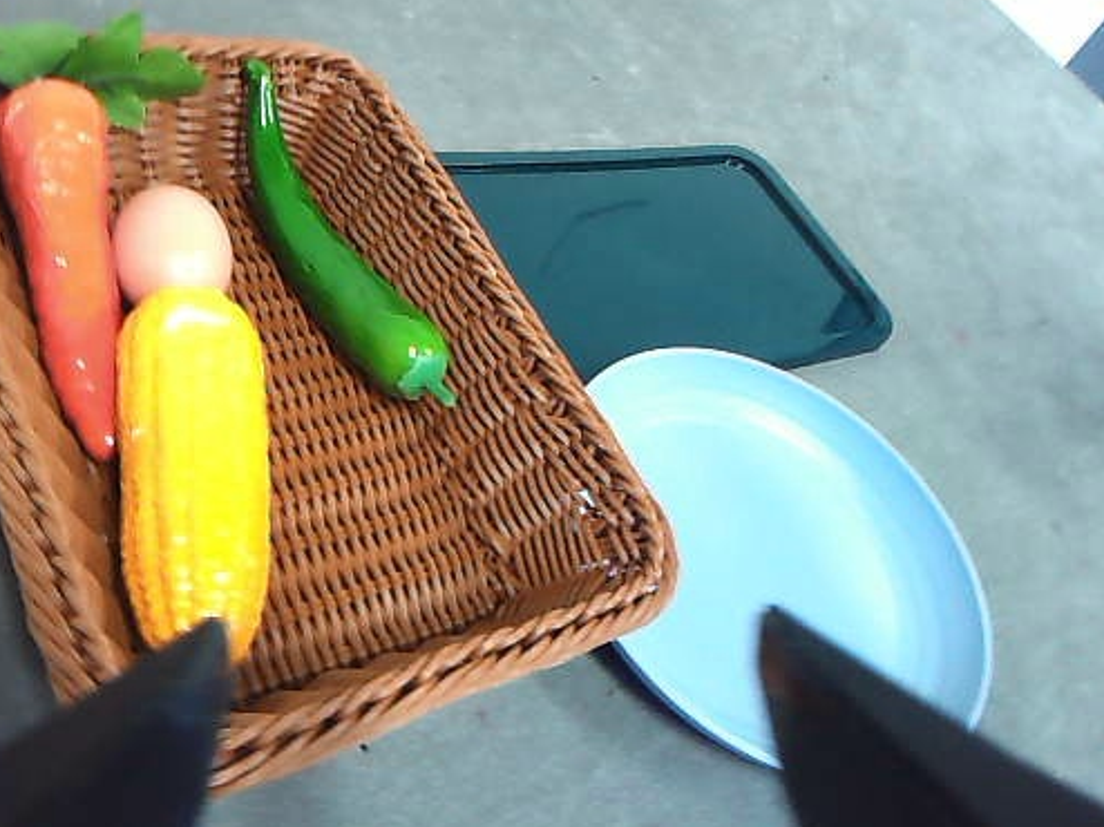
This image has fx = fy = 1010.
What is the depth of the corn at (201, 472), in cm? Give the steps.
Actual span ≈ 4.3 cm
Endpoints: (122, 474), (267, 471)
Span in the image = √((267 − 122)² + (474 − 471)²) = 145 px
Depth = focal length × actual span ÷ span in the image = 1010 × 4.3 ÷ 145 = 30.0 cm
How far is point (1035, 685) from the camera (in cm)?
45.9
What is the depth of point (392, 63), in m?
0.583
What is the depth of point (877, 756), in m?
0.089
